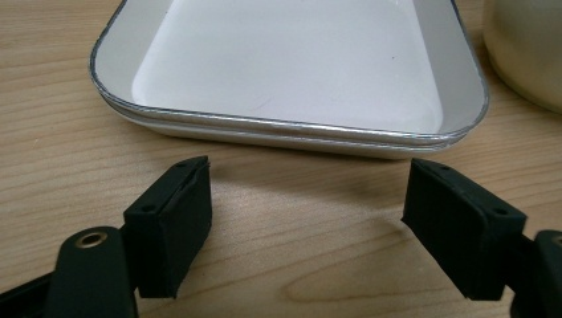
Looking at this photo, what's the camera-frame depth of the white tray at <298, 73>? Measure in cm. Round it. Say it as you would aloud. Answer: fourteen centimetres
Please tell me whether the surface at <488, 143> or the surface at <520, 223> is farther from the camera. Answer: the surface at <488, 143>
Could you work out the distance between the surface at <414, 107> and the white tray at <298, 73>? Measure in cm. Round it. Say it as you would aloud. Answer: five centimetres
